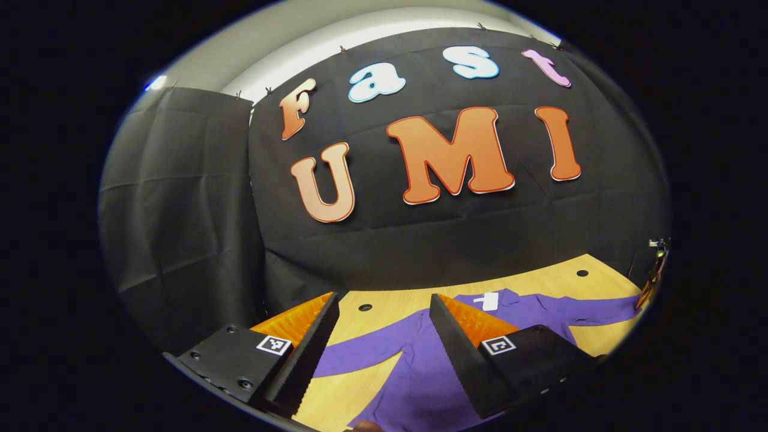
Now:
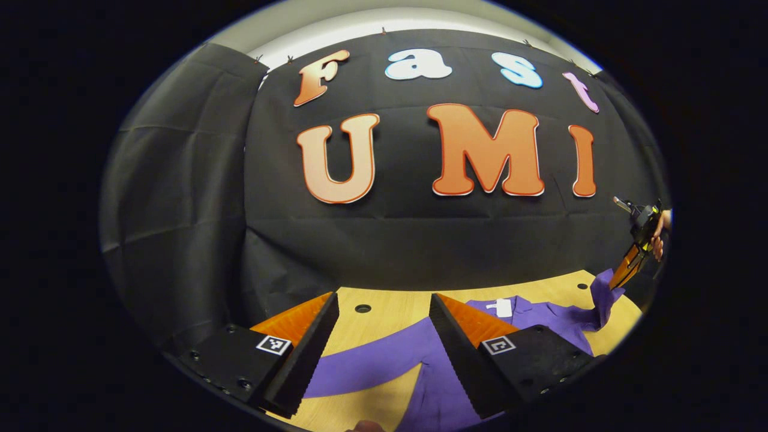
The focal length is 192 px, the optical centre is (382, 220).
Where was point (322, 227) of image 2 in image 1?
[325, 242]
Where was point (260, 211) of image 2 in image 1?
[274, 234]
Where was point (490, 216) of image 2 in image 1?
[463, 215]
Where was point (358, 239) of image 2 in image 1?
[355, 249]
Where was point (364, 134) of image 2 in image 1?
[339, 161]
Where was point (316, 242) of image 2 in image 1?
[323, 255]
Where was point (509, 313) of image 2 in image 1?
[495, 306]
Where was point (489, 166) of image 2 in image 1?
[452, 170]
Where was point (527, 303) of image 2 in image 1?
[514, 295]
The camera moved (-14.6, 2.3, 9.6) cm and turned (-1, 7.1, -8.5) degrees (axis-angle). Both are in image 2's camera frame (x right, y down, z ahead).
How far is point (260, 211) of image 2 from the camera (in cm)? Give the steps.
Match in image 1: (274, 234)
Lens distortion: too large to triangulate
Depth ≈ 77.2 cm
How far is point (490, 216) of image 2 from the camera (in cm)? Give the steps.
Match in image 1: (463, 215)
Lens distortion: too large to triangulate
Depth ≈ 55.1 cm
